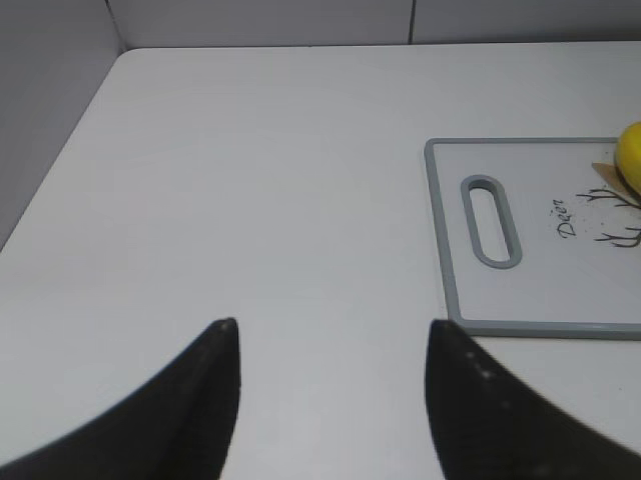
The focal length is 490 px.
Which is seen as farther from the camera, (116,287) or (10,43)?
(10,43)

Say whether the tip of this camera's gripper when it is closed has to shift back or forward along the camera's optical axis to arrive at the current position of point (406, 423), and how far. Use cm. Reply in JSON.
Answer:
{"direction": "forward", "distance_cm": 21.6}

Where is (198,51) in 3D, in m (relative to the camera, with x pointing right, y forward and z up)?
(-0.170, 0.675, 0.237)

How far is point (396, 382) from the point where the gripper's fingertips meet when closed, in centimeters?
25.4

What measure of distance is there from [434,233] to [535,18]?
14.85 inches

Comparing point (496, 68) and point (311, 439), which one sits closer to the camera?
point (311, 439)

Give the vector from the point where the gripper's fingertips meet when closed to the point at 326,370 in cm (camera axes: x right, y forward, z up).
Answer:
(0.0, 24.4, -7.6)

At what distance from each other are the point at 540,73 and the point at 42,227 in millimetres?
577

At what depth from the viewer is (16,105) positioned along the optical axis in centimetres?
47.8

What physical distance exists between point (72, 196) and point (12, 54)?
0.144m

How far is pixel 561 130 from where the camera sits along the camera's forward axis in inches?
20.82

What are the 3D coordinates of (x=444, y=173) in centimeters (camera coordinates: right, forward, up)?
(11.9, 48.6, 5.1)

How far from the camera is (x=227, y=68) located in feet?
2.114

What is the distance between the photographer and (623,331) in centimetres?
36.7

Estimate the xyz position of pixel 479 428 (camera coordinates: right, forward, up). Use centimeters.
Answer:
(2.7, 8.5, -3.5)

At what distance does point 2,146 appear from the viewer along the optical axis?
460mm

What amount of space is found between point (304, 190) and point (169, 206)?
13.3 cm

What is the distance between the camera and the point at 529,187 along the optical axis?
18.43 inches

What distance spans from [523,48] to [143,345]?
57.3 centimetres

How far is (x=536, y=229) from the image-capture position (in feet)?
1.423

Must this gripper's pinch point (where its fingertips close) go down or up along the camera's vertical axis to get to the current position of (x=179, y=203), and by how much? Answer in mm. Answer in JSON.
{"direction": "up", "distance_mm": 53}

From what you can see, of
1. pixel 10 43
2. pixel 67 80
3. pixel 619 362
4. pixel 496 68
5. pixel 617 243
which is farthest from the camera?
pixel 496 68

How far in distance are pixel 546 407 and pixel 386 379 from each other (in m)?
0.288

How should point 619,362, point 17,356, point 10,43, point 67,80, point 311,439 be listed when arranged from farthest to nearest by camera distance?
1. point 67,80
2. point 10,43
3. point 17,356
4. point 619,362
5. point 311,439

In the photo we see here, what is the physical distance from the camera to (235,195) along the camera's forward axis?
19.23 inches

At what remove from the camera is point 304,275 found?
1.381 feet

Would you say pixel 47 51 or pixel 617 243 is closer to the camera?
pixel 617 243
